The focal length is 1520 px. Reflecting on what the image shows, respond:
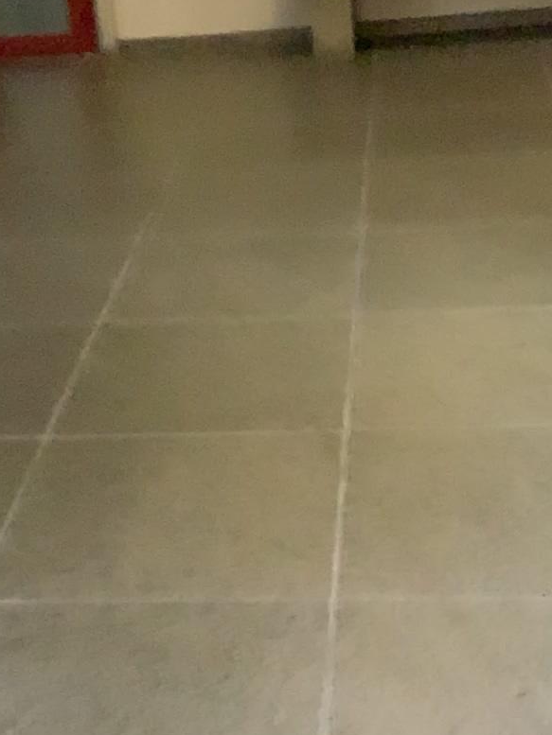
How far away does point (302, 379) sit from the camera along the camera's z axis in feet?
12.1

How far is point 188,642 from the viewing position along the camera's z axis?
2712 millimetres

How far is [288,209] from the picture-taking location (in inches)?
190

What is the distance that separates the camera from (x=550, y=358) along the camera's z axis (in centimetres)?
367

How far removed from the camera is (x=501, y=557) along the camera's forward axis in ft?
9.50

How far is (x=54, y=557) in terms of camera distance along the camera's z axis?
9.87 feet

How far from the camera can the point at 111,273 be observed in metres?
4.45
